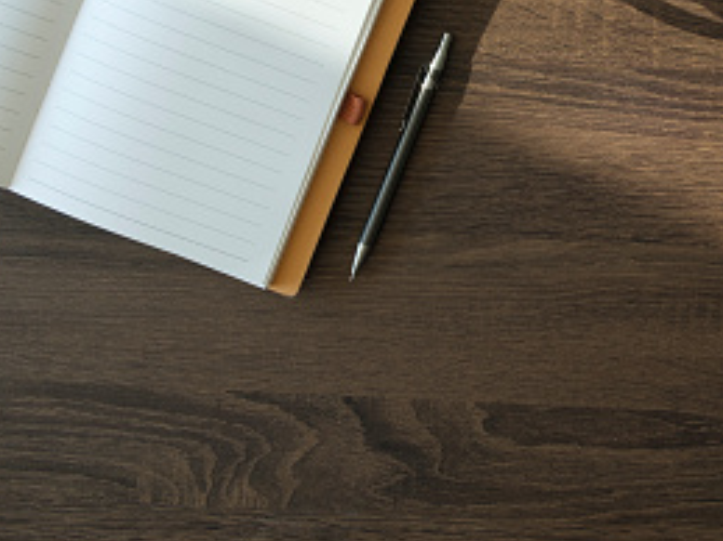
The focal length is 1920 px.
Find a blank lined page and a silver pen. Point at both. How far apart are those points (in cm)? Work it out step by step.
Blank lined page: pixel (210, 57), depth ≈ 98.5 cm
Silver pen: pixel (403, 149), depth ≈ 99.6 cm
Difference across the image ≈ 10.9 cm
Depth difference = 99.6 − 98.5 = 1.1 cm
Distance = √(difference across the image² + depth difference²) = √(10.9² + 1.1²) = 11.0 cm
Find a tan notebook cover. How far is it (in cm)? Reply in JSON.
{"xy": [355, 129], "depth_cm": 99.2}
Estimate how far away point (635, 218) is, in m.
1.01
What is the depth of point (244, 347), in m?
1.01
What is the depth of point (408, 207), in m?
1.01
